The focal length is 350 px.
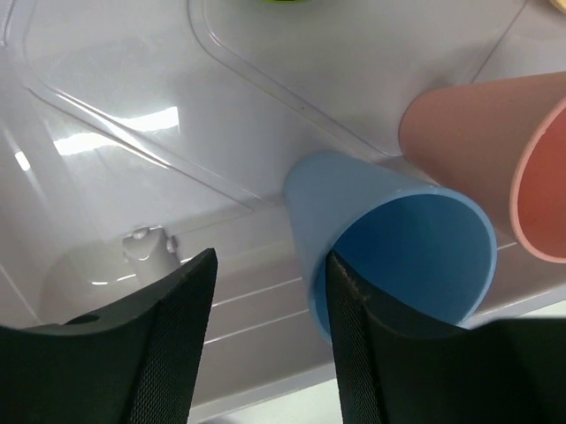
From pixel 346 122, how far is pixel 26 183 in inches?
8.59

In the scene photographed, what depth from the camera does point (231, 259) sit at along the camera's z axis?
276 millimetres

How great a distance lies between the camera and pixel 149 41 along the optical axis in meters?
0.208

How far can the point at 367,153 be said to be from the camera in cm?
26.0

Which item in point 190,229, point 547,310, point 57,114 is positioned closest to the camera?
point 57,114

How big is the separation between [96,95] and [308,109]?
136mm

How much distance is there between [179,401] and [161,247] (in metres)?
0.169

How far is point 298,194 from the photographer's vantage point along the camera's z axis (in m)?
0.210

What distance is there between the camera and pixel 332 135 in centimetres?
25.0

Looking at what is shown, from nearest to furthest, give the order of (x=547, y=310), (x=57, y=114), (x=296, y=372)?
1. (x=296, y=372)
2. (x=57, y=114)
3. (x=547, y=310)

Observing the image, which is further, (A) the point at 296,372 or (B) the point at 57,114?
(B) the point at 57,114

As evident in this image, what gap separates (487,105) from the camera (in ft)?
0.555

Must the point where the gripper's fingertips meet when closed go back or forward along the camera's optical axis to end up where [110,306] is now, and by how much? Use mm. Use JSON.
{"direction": "back", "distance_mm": 64}

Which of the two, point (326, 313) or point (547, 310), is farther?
point (547, 310)

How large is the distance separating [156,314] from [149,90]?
0.179 meters

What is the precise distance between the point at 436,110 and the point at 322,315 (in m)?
0.147

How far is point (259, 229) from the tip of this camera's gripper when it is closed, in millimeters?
121

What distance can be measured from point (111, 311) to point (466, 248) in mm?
151

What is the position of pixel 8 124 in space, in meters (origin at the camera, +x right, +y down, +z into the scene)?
(-0.168, -0.056, 0.210)

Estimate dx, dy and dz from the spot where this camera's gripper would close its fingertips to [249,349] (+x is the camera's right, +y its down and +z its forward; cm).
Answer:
(-1.4, 6.3, 5.5)

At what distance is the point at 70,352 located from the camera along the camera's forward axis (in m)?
0.049

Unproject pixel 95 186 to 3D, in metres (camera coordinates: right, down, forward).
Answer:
(-0.127, -0.019, 0.235)

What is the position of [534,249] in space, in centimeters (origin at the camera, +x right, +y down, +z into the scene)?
(11.6, 1.6, 15.8)

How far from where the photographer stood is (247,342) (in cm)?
21.0

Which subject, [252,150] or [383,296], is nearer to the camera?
[383,296]

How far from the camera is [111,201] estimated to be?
241 mm

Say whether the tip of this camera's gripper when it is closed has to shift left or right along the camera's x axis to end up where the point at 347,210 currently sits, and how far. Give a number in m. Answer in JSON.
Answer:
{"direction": "right", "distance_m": 0.032}
